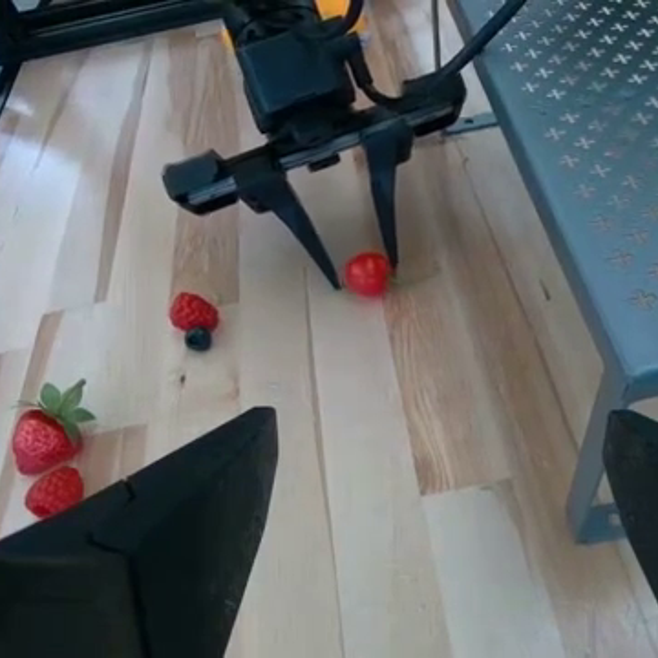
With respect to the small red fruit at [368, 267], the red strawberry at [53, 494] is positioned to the left in the frame.
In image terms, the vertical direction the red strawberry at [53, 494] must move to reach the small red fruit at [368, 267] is up.
